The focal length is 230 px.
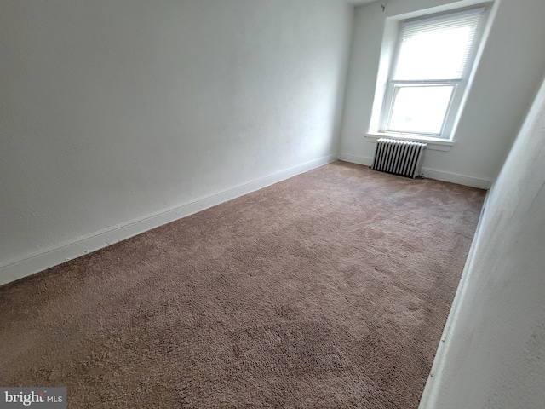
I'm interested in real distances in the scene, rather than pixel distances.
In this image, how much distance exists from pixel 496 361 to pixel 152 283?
63.2 inches

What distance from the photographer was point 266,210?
2.48 meters

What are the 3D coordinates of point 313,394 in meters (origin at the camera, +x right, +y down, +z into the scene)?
(0.17, 0.78, 0.93)

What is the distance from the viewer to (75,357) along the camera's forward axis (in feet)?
3.44

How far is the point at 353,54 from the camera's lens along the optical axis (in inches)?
151

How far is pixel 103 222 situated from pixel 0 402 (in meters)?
1.14

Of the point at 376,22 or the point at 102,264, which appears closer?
the point at 102,264

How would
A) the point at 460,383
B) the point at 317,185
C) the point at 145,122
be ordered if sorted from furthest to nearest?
the point at 317,185 > the point at 145,122 > the point at 460,383

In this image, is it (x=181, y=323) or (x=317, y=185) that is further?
(x=317, y=185)

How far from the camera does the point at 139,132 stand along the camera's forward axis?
1.82m

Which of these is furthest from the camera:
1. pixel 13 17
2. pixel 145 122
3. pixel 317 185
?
pixel 317 185

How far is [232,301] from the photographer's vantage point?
1353 millimetres

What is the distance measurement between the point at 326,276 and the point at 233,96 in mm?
1979

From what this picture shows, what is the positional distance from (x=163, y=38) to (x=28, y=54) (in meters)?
0.84

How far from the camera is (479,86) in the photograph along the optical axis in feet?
9.72

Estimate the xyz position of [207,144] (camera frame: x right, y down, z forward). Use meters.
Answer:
(-0.66, -0.61, 2.31)

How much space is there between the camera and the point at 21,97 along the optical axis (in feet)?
4.27

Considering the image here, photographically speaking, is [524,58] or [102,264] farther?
[524,58]

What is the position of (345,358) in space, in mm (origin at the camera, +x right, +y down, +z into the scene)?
(342, 723, 1069)

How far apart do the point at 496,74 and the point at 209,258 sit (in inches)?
157

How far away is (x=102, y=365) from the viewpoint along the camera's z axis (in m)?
1.02

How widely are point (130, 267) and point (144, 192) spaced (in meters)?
0.67

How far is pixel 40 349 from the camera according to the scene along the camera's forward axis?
108cm
